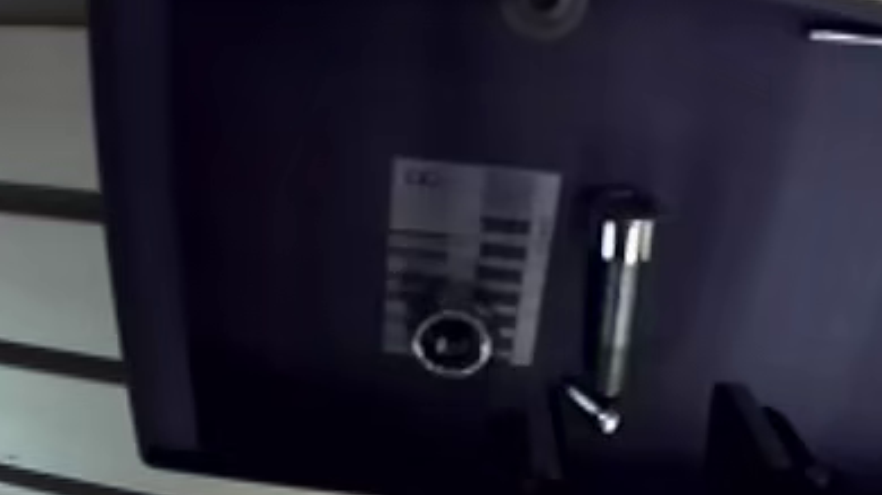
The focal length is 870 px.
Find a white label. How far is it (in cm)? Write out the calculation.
Location: (469, 263)
Edges: (387, 255), (547, 269)
Span in the image = sqrt((547 - 387)**2 + (269 - 255)**2) = 161 px
Physical span ~ 3.6 cm
Distance = focal length * physical span / span in the image = 870 * 3.6 / 161 = 19.5 cm
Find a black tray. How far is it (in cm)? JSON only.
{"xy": [254, 148], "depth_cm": 18.2}
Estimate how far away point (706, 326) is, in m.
0.20
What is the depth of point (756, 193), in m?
0.18
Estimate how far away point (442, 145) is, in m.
0.18
